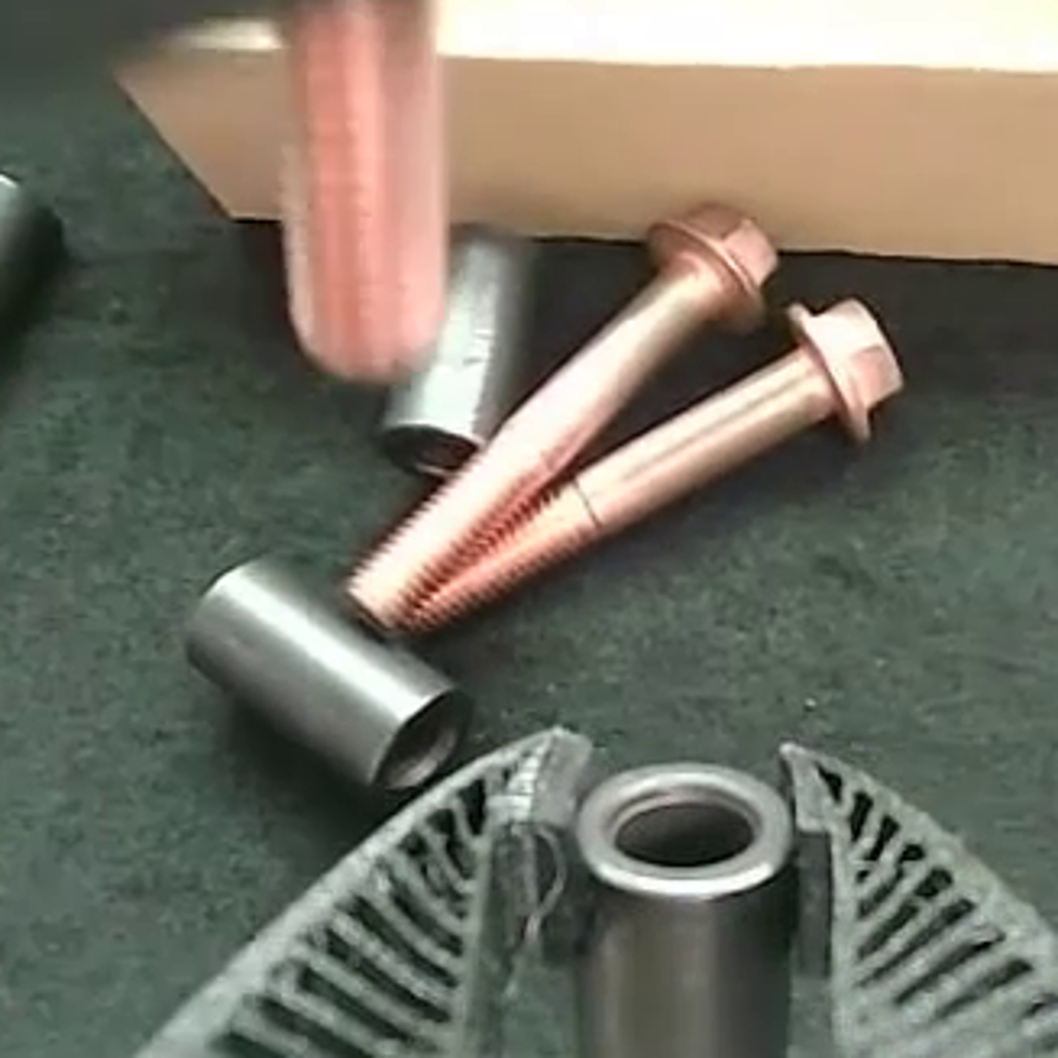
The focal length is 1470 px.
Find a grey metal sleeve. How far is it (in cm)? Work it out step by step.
Location: (681, 839)
Edge pixels: (577, 994), (787, 994)
Span in pixels = 787 - 577 = 210 px
Actual span ≈ 1.7 cm
Distance = focal length · actual span / span in pixels = 1470 · 1.7 / 210 = 11.9 cm
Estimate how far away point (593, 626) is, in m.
0.216
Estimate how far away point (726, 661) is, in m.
0.209
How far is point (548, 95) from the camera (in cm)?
21.1
